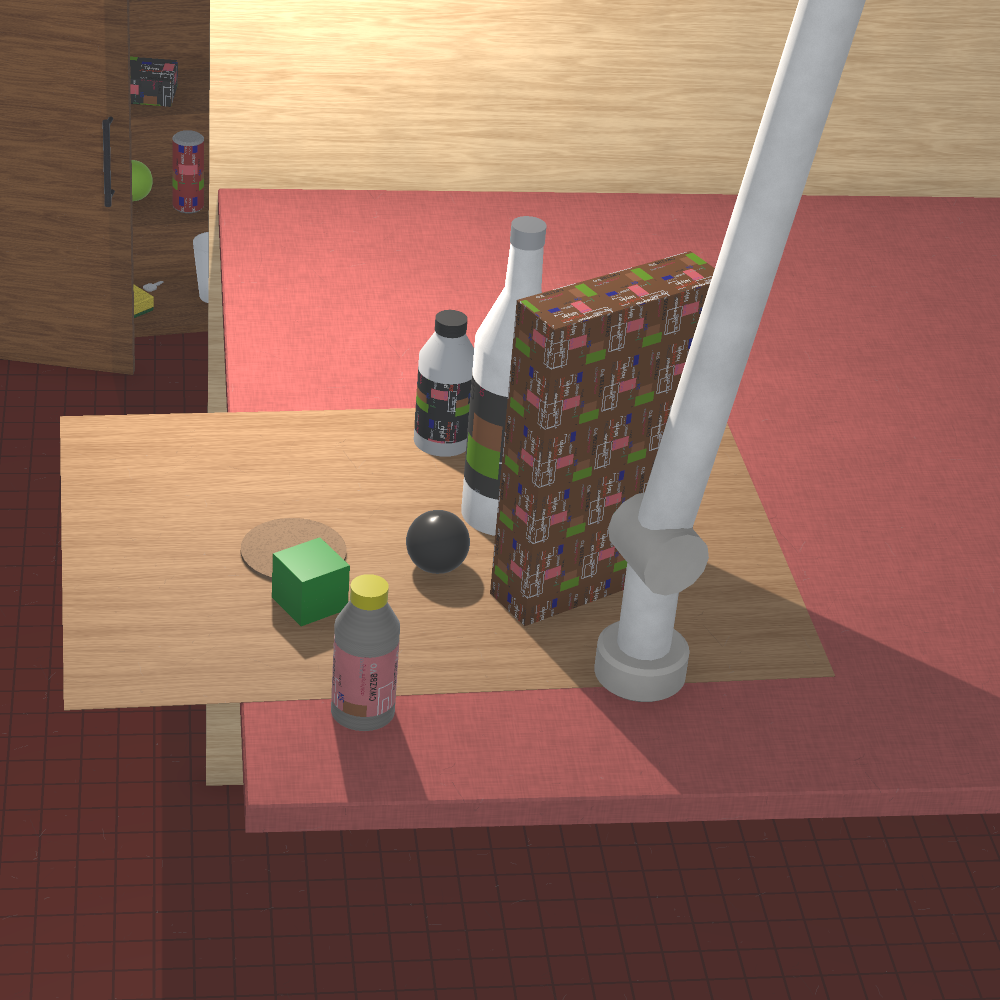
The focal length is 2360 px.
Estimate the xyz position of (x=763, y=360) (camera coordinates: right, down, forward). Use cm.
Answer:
(27.3, -14.4, 244.3)

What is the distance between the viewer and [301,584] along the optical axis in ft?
6.55

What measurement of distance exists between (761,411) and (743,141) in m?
0.47

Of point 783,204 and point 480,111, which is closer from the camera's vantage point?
point 783,204

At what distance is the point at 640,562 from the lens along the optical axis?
189.2 centimetres

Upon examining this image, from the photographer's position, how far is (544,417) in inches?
75.70

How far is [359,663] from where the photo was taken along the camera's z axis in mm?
1876

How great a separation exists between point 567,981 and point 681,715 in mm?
1056

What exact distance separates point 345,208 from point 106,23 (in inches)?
45.34

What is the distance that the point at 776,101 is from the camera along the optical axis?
1716 mm

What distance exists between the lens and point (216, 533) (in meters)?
2.12

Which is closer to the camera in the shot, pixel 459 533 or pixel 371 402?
pixel 459 533

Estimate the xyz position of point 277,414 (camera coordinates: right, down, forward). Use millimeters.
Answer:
(-216, -83, 2290)

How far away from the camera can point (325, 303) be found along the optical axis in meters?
2.47

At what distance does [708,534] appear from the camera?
2.18m

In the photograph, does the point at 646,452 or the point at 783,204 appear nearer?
the point at 783,204

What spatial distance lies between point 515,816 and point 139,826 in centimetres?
133.1

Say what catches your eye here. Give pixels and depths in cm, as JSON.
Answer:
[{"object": "bottle", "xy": [444, 387], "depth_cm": 220.7}, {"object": "ball", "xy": [438, 541], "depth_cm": 206.1}]
